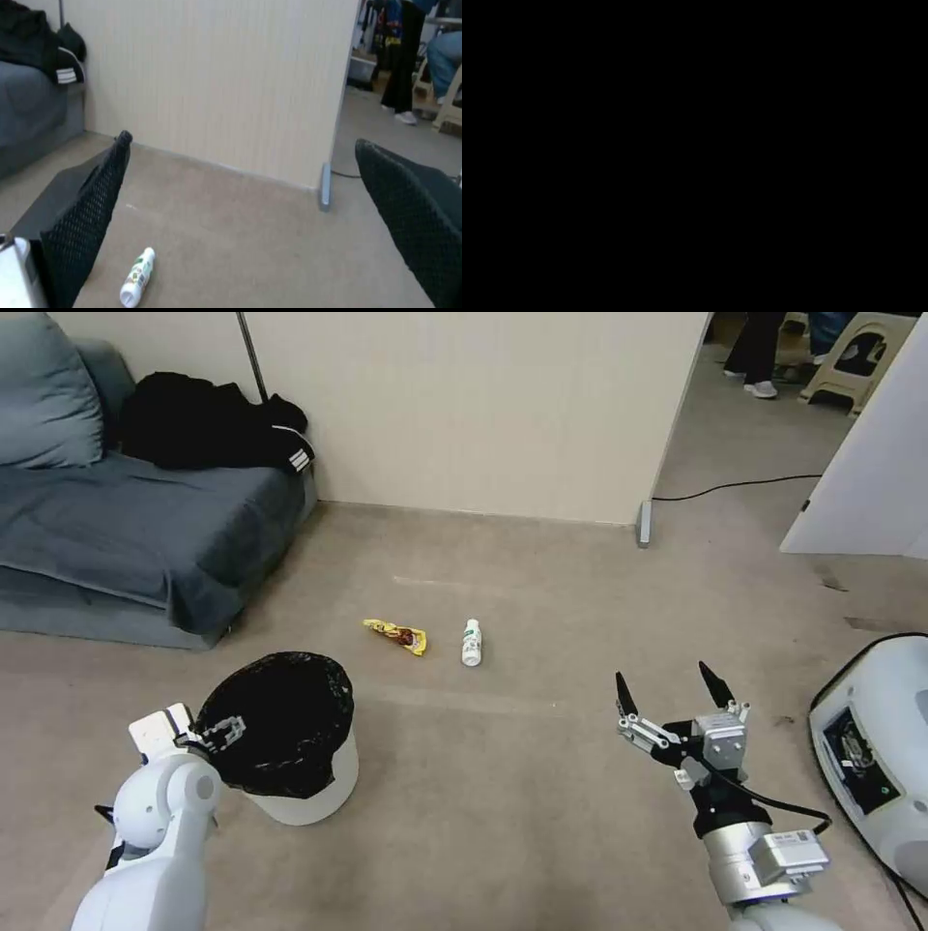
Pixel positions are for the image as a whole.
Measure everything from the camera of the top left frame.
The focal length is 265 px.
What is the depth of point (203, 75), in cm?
116.3
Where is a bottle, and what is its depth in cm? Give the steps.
Position in the image: (138, 278)
Opposite edges: (128, 273), (148, 282)
Size in the image = √((148 − 128)² + (282 − 273)²) = 22 px
True size ≈ 5.1 cm
Depth = focal length × true size / size in the image = 265 × 5.1 / 22 = 61.4 cm
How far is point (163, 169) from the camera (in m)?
1.15
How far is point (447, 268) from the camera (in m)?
0.07
